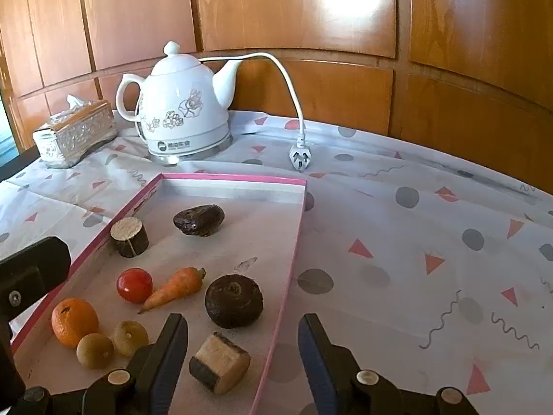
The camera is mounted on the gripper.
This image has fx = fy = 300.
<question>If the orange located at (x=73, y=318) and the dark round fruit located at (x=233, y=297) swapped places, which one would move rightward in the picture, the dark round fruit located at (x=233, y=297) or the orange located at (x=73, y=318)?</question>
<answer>The orange</answer>
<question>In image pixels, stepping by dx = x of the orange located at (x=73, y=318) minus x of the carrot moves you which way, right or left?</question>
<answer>Left</answer>
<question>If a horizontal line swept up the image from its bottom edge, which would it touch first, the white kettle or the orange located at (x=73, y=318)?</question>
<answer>The orange</answer>
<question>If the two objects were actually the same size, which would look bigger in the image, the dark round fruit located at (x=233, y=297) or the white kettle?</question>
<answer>The dark round fruit</answer>
